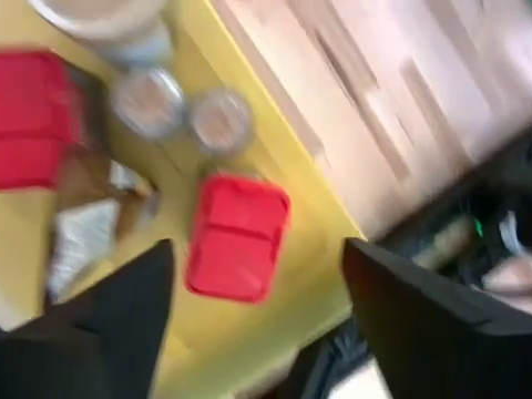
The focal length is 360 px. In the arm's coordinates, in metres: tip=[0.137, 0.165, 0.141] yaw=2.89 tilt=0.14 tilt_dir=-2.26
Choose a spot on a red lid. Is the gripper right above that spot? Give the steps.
Red lid: pixel (243, 205)
Where the gripper would land: (245, 201)
Gap right in the image ~ 0.000 m
Gap up in the image ~ -0.002 m
Image right, in the arm's axes = (cos(yaw), sin(yaw)) = (cos(2.89), sin(2.89)) = (-0.969, 0.249)
Image up, in the arm's axes = (-sin(yaw), cos(yaw)) = (-0.249, -0.969)
Move = gap right * image right + gap up * image up = 0.000 * (-0.969, 0.249) + (-0.002) * (-0.249, -0.969) = (0.000, 0.002) m
New position = tip + move = (0.137, 0.165) + (0.000, 0.002) = (0.137, 0.167) m
Length of the move = sqrt(0.000**2 + 0.002**2) = 0.002 m
Lined up (within 0.02 m)? 0.002 < 0.02, so yes
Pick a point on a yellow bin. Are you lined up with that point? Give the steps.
Yellow bin: pixel (231, 339)
Where the gripper would land: (245, 201)
Gap right in the image ~ -0.002 m
Gap up in the image ~ -0.133 m
Image right, in the arm's axes = (cos(yaw), sin(yaw)) = (cos(2.89), sin(2.89)) = (-0.969, 0.249)
Image up, in the arm's axes = (-sin(yaw), cos(yaw)) = (-0.249, -0.969)
Move = gap right * image right + gap up * image up = -0.002 * (-0.969, 0.249) + (-0.133) * (-0.249, -0.969) = (0.035, 0.128) m
New position = tip + move = (0.137, 0.165) + (0.035, 0.128) = (0.172, 0.293) m
Length of the move = sqrt(0.035**2 + 0.128**2) = 0.133 m
Lined up (within 0.02 m)? 0.133 >= 0.02, so no
